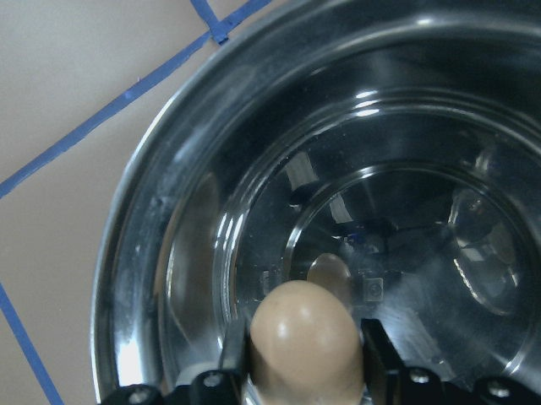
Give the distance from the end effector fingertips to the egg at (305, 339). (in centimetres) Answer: 3 centimetres.
